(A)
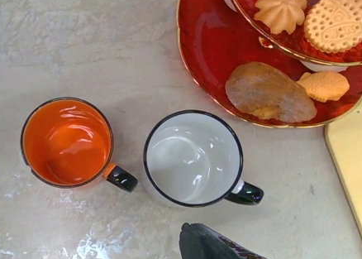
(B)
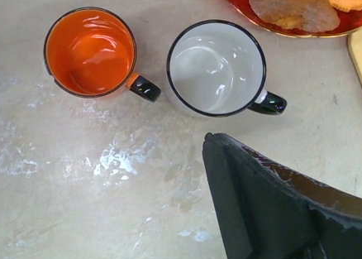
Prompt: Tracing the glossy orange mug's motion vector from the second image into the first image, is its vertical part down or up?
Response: down

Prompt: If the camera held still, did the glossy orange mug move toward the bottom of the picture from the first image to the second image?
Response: no

